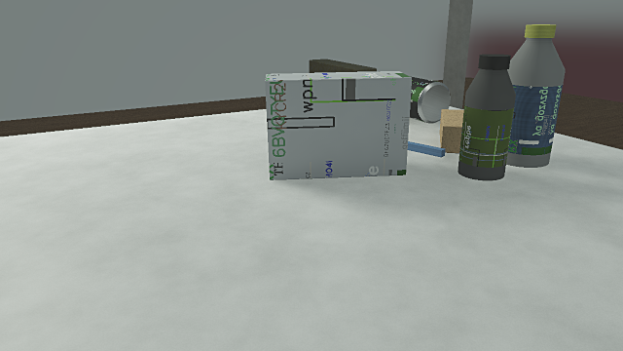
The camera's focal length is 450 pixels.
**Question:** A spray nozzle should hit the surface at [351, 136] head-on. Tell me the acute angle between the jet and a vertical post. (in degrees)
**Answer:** 90 deg

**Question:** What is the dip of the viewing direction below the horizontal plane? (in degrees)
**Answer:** 20 deg

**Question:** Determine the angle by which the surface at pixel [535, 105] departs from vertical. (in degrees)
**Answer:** 0 deg

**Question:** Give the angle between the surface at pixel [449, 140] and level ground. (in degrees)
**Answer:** 90 deg

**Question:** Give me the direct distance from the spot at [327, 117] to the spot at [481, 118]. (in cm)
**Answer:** 15.8 centimetres

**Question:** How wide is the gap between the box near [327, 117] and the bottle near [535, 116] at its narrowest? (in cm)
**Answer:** 12.2 centimetres

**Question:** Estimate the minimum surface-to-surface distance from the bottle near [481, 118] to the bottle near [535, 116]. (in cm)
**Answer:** 2.4 centimetres

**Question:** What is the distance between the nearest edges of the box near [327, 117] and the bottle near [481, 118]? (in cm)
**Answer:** 6.0 centimetres

